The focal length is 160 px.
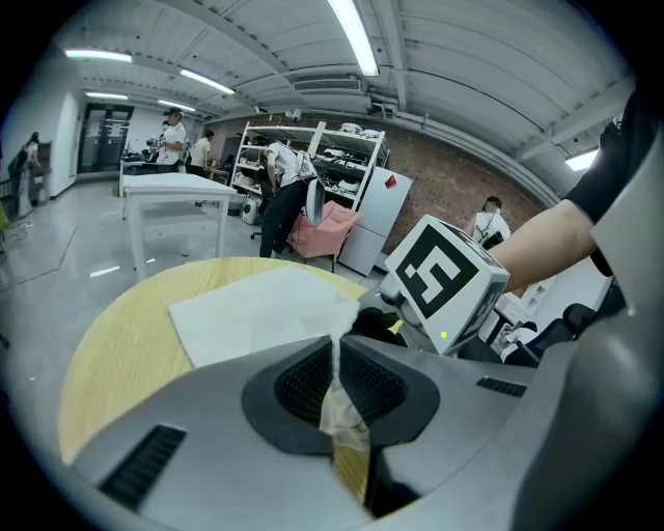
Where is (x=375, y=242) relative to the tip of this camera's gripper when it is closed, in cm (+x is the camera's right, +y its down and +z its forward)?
(59.7, -35.8, 216.1)

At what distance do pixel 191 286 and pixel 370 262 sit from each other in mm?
2305

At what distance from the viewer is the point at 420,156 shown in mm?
2209

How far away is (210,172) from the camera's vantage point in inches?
135.45

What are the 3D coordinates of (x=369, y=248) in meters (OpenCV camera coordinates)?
(0.538, -0.216, 2.326)

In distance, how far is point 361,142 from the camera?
202.7 cm

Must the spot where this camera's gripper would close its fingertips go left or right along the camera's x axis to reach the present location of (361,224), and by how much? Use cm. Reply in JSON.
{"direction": "right", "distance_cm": 39.8}

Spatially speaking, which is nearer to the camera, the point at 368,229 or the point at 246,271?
the point at 246,271

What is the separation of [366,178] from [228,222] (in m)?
2.45

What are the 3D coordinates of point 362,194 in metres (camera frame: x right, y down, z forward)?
(0.418, -1.007, 2.185)

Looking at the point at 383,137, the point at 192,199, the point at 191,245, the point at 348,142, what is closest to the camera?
the point at 192,199

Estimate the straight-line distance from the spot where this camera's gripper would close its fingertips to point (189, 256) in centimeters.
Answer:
192.4

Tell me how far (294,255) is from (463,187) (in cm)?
299.6

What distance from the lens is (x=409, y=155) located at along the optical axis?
2.28 m

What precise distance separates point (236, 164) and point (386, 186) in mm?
3411

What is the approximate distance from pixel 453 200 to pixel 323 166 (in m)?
2.45

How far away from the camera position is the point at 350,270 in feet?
8.23

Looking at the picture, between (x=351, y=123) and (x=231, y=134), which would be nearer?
(x=351, y=123)

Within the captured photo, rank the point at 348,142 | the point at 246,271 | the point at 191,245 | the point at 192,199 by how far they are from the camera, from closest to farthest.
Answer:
the point at 246,271, the point at 192,199, the point at 191,245, the point at 348,142

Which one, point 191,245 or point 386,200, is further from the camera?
point 386,200

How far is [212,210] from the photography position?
2.72 metres

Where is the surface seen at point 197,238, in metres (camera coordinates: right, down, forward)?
(-1.794, -0.325, 1.669)

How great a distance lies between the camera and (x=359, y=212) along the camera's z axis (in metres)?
2.23

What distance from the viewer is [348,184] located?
7.275ft

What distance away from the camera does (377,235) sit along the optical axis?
223.2 cm

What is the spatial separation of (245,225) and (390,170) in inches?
111.08
